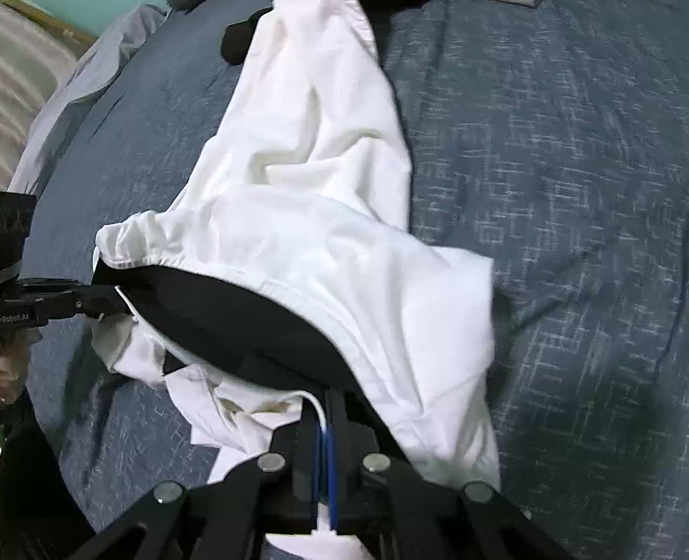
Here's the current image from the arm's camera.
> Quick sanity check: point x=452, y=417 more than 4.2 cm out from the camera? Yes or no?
Yes
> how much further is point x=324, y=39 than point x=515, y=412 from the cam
Something like 8.3 cm.
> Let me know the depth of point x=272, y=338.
Its depth is about 13.8 cm.
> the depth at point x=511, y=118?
Depth: 15.8 cm.
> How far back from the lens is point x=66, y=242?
Maybe 39.3 cm.
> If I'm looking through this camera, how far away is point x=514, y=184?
It's roughly 14.7 cm from the lens.
